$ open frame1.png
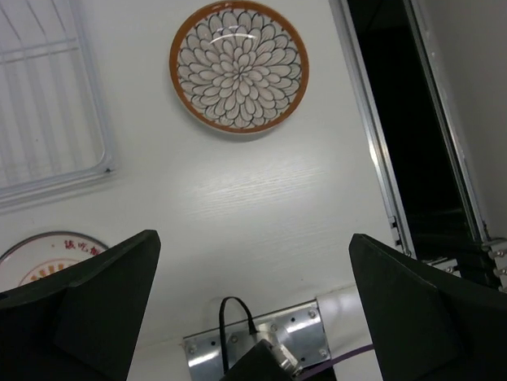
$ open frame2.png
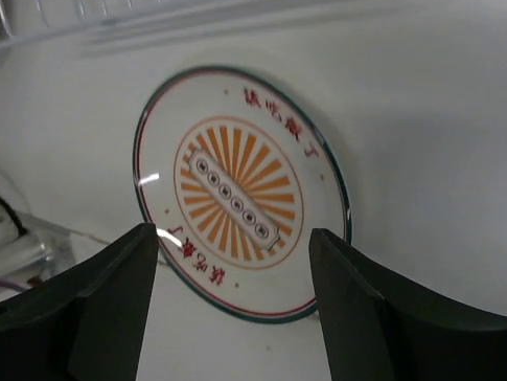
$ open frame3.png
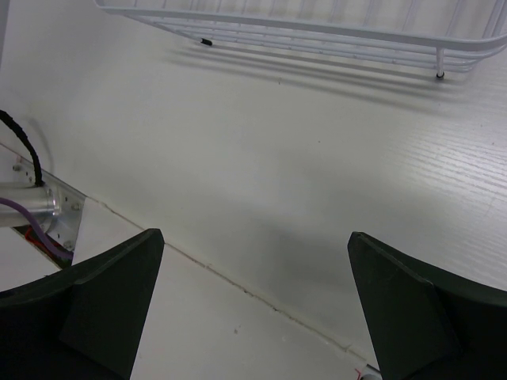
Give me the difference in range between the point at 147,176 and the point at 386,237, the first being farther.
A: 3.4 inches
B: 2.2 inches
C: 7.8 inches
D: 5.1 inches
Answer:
D
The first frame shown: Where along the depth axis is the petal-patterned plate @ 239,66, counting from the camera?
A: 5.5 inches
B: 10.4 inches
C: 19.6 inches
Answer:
C
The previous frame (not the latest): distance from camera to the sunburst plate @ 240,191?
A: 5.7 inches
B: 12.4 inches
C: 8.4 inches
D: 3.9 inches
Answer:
B
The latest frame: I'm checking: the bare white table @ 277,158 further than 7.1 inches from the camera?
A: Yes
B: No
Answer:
A
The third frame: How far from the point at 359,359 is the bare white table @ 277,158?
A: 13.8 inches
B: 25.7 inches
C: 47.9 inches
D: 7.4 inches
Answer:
D
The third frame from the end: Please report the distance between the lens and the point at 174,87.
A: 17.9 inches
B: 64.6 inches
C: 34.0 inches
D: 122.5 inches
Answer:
A
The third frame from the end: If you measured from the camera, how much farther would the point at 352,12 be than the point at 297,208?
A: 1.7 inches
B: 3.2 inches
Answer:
B
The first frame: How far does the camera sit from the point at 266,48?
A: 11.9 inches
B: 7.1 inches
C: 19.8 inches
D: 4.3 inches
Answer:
C
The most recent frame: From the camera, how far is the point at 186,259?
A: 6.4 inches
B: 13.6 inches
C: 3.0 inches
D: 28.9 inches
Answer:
B
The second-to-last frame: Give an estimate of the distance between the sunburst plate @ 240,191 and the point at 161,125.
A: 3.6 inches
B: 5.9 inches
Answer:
A
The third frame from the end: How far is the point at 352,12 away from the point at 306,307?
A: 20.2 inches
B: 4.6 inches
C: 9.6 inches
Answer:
A
